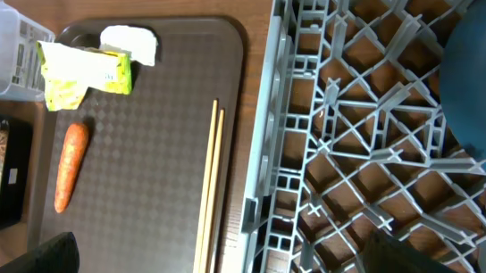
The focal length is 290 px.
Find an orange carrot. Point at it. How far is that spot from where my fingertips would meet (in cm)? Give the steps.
Where the fingertips would meet: pixel (223, 256), depth ≈ 9.5 cm
Orange carrot: pixel (77, 133), depth ≈ 39.7 cm
Ahead = object depth − fingertip depth = 39.7 − 9.5 = 30.2 cm
Right of the fingertips ≈ -20.2 cm
Down from the fingertips ≈ -5.8 cm
Straight-line distance = √(ahead² + right² + down²) = √(30.2² + (-20.2)² + (-5.8)²) = 36.8 cm
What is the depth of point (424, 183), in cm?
28.9
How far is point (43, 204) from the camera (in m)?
0.441
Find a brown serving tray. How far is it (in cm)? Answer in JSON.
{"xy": [130, 217], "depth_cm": 39.3}
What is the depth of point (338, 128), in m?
0.314
